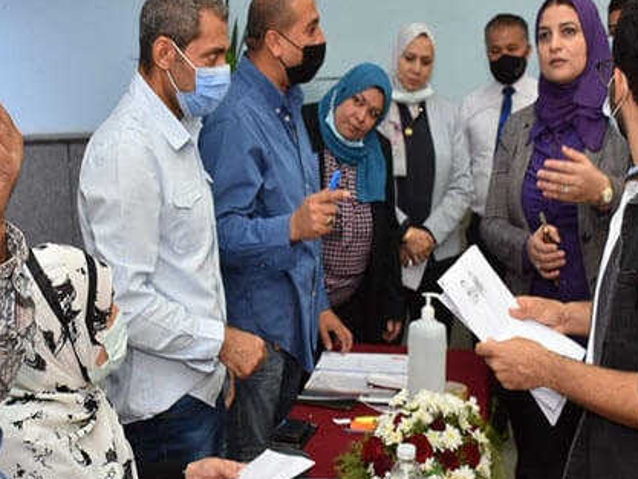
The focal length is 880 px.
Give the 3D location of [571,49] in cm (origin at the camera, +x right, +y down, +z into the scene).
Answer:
(76, -57, 277)

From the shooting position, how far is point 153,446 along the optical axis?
2.31 m

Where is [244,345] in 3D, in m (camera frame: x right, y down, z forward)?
(-0.20, 0.28, 2.27)

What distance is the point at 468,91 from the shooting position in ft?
16.5

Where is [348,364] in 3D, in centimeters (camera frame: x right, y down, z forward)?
(8, 37, 261)

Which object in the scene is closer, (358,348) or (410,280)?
(358,348)

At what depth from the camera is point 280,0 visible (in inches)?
116

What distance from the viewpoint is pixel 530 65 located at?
4.87 metres

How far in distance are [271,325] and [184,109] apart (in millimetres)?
763

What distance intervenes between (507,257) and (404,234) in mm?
1052

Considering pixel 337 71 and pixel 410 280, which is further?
pixel 337 71

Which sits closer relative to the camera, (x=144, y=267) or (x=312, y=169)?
(x=144, y=267)

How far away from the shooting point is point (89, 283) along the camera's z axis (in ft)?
5.17

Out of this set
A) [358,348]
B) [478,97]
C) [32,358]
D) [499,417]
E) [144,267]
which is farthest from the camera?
[478,97]

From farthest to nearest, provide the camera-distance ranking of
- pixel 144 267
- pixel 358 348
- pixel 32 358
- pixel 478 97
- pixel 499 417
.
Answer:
pixel 478 97 → pixel 499 417 → pixel 358 348 → pixel 144 267 → pixel 32 358

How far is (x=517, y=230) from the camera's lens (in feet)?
9.21

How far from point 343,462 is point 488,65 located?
3492mm

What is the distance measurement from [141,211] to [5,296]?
93 centimetres

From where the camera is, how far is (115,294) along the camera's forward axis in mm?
2085

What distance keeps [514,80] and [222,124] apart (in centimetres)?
214

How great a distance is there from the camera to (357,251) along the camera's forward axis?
3344mm

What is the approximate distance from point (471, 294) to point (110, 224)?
2.83ft

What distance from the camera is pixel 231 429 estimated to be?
8.97 feet
